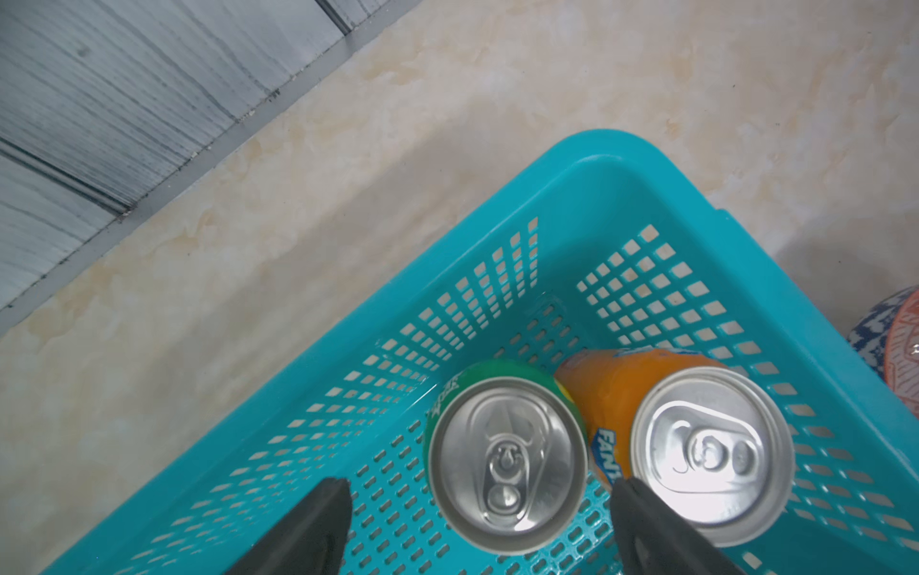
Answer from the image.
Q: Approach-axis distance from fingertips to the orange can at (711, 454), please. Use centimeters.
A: 0.9 centimeters
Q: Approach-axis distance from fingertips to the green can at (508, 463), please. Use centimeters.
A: 1.0 centimeters
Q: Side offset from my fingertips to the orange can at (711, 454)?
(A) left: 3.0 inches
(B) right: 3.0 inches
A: B
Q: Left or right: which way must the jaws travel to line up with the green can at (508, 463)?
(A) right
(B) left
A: A
